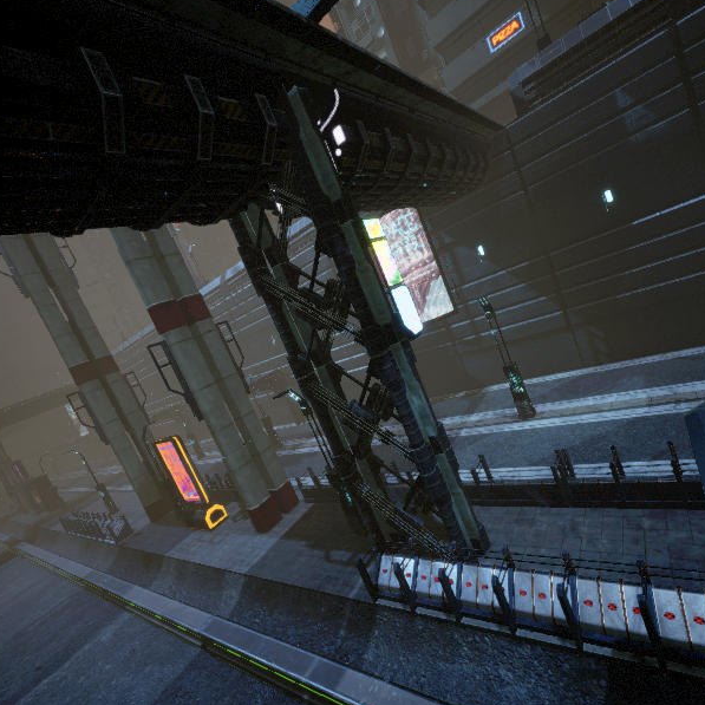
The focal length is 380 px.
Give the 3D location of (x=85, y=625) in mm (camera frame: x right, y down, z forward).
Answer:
(-11864, 12152, 16848)

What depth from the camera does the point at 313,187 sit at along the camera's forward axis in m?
7.98

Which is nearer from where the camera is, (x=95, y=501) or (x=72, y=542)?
(x=72, y=542)

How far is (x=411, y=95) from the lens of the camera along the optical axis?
428 inches

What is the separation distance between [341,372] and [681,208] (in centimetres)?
1509

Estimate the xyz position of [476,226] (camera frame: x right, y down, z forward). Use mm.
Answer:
(6271, -6362, 19072)

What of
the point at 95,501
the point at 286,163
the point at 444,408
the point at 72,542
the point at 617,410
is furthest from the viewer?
the point at 95,501

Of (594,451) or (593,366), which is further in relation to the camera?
(593,366)

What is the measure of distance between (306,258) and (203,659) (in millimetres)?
21386

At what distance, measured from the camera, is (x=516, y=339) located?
1982cm

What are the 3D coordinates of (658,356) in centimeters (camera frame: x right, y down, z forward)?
(1358, 17, 1644)

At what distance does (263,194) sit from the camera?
8691 millimetres

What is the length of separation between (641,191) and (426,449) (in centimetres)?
1492

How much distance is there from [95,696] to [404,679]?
433 inches

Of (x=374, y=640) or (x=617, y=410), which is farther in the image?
(x=617, y=410)

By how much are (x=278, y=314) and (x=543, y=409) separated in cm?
1248

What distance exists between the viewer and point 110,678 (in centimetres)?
1281

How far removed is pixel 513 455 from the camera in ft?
44.8

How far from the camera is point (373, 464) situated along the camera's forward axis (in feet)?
36.4

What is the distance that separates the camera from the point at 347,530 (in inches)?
528

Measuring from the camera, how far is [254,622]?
12.2 m

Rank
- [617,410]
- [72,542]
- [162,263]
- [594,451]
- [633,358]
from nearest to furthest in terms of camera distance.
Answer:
[594,451], [617,410], [162,263], [633,358], [72,542]

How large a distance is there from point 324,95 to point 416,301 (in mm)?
14691
